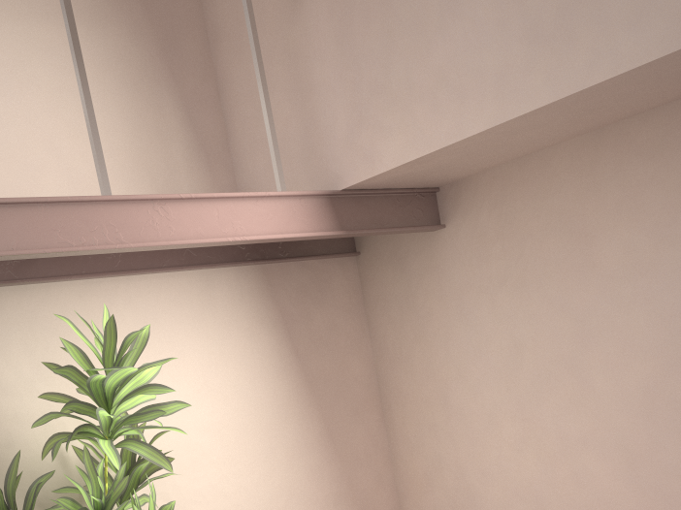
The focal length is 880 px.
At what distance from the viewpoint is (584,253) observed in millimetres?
4183

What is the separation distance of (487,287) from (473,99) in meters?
1.17

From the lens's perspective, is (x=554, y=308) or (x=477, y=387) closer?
(x=554, y=308)

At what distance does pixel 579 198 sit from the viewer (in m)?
4.20

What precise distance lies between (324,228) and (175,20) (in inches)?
58.3

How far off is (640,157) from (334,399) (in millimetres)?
2099

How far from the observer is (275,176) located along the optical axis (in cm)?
423

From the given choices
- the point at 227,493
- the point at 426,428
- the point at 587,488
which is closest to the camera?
the point at 587,488

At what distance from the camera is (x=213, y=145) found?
16.5ft

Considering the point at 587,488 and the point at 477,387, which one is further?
the point at 477,387

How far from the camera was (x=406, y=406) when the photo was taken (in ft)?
16.8

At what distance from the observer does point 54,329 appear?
162 inches

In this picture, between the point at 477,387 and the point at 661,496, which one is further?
the point at 477,387

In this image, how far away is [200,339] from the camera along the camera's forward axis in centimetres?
458

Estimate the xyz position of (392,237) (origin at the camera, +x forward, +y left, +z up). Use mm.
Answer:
(5139, -293, 90)

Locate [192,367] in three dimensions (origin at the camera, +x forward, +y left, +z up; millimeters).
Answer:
(4515, 757, -568)

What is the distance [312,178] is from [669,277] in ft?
5.77

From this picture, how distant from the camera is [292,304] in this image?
501cm

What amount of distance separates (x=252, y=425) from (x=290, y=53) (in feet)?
6.04

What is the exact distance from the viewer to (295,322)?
5.00 meters

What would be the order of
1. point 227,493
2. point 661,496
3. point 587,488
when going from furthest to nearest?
point 227,493, point 587,488, point 661,496

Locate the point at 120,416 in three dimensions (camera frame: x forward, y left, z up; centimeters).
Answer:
(377, 95, -68)

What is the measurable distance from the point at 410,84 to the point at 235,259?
136cm
